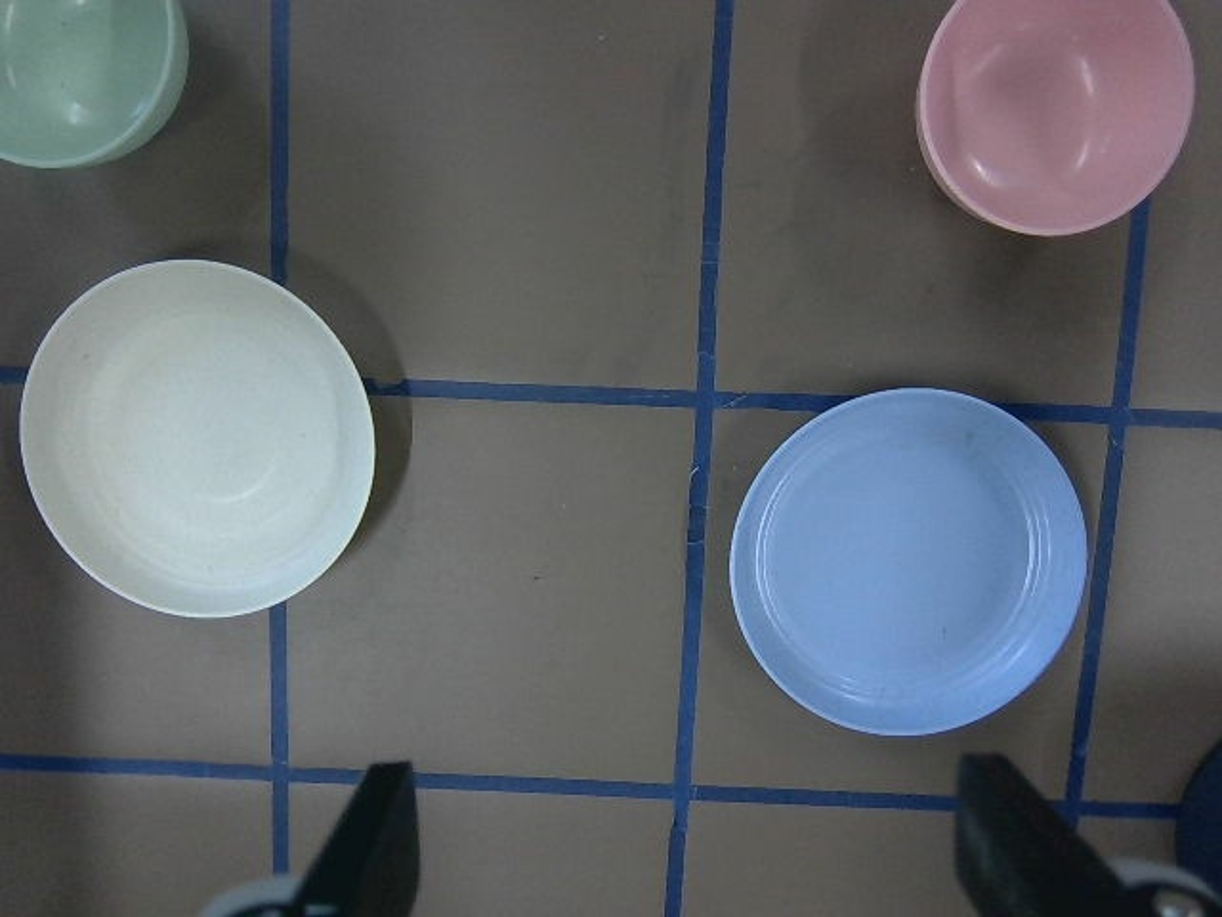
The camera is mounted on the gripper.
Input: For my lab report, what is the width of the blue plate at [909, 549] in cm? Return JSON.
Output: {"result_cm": 19.9}
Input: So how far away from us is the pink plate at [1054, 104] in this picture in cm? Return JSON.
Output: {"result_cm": 47.8}
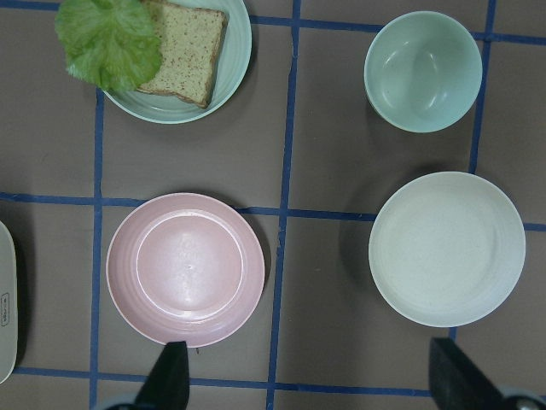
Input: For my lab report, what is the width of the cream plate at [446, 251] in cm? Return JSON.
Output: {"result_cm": 19.9}
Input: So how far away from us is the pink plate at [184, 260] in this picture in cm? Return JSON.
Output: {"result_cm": 52.6}
